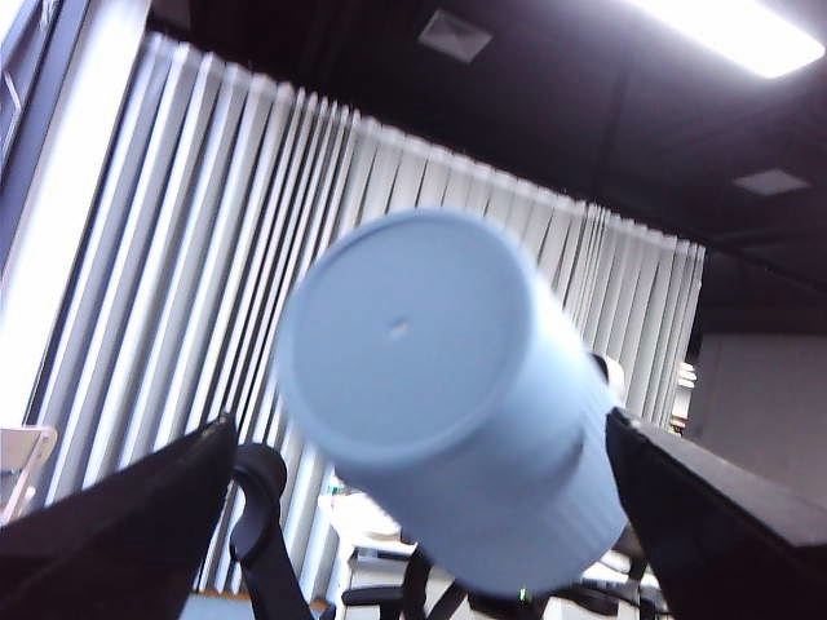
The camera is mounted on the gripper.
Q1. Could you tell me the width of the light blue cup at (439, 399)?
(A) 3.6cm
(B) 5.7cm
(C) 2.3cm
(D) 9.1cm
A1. B

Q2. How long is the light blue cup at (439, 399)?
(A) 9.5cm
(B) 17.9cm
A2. A

